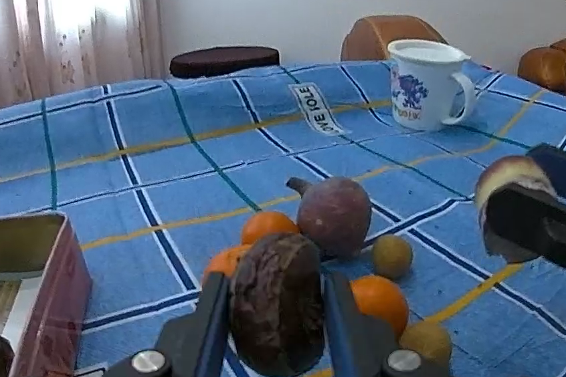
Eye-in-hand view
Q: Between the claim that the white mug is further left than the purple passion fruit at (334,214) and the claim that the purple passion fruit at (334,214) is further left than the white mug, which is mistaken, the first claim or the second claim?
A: the first claim
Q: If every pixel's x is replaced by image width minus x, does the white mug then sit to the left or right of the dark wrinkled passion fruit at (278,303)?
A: left
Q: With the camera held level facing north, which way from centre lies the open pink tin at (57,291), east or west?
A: west
